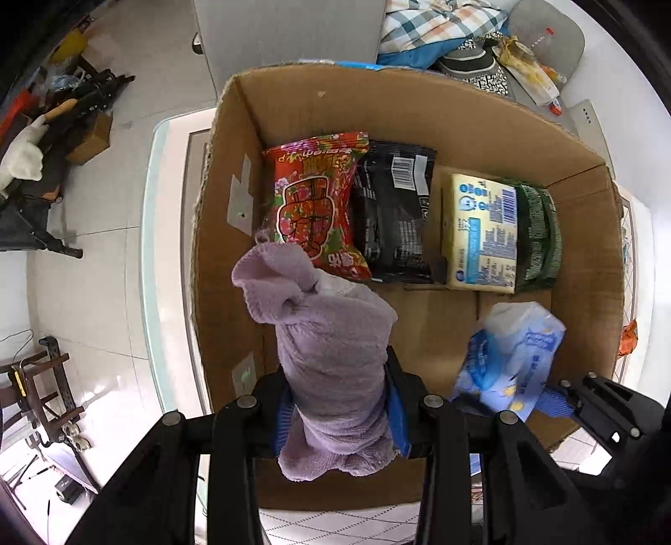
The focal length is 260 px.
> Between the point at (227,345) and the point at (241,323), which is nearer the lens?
the point at (227,345)
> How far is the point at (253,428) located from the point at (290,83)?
about 166 millimeters
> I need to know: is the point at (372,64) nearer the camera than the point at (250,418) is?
no
